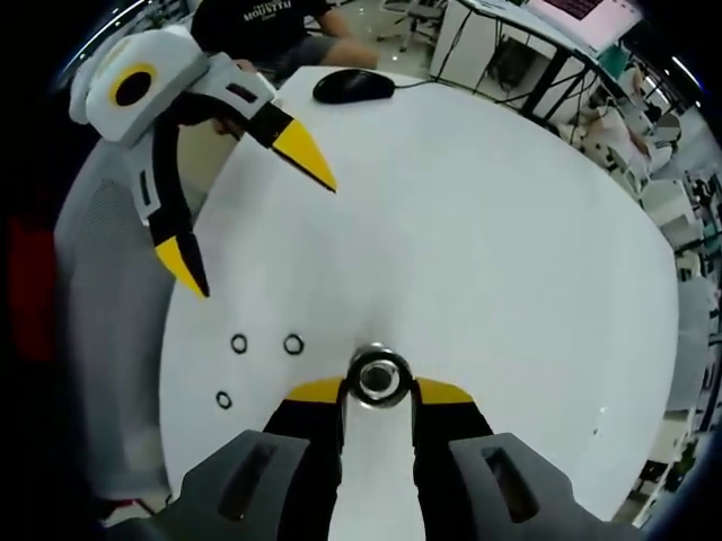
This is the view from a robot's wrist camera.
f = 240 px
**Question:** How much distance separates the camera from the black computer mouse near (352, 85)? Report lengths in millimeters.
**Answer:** 235

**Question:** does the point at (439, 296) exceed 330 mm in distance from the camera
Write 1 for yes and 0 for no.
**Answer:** 0

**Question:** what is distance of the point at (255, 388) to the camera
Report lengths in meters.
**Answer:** 0.182

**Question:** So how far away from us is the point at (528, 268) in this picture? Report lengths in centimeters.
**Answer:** 21.5

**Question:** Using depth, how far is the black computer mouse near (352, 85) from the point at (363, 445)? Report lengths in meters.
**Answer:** 0.401

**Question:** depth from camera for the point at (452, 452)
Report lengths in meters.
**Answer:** 0.050

